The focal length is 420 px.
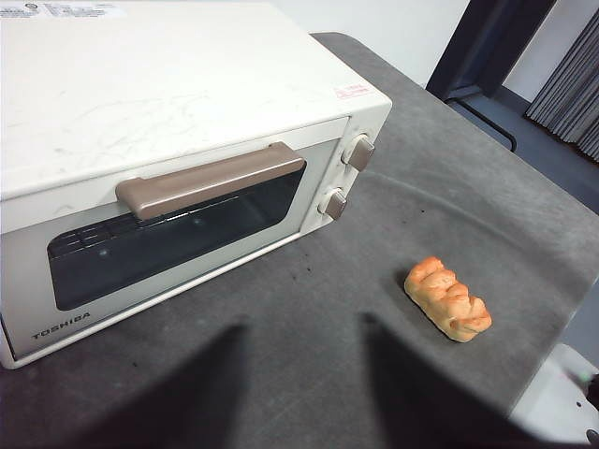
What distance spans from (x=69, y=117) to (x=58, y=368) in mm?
213

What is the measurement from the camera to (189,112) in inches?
11.94

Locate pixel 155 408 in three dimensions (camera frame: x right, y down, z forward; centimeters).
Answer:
(-2.7, 3.3, 7.6)

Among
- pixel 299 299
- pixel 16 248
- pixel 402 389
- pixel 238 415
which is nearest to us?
pixel 402 389

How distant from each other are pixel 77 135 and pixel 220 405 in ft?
0.720

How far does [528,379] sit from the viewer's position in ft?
1.655

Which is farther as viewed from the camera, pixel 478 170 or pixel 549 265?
pixel 478 170

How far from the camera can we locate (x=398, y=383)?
8.6cm

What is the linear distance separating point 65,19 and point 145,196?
19.7cm

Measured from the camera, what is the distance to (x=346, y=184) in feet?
1.602

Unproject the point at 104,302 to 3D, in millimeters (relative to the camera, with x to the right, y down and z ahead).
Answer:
(-161, 62, 341)

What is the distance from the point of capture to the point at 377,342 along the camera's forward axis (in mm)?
99

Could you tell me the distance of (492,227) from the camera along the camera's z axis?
2.315ft

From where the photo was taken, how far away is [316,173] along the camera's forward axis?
427 mm

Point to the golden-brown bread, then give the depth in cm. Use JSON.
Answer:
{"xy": [447, 297], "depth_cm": 49.9}

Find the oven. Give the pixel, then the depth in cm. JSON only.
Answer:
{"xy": [187, 140], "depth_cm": 28.3}

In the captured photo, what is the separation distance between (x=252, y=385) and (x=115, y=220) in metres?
0.204

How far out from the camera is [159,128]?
0.282m

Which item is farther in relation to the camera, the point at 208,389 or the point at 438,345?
the point at 438,345
